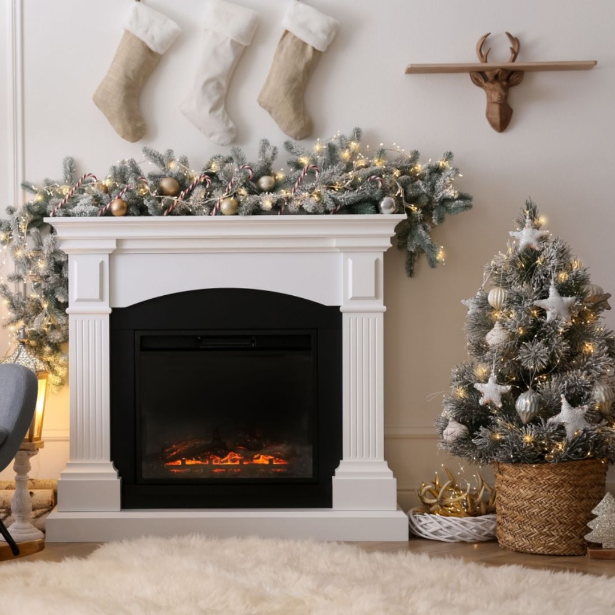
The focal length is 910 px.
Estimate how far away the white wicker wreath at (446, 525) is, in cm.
324.2
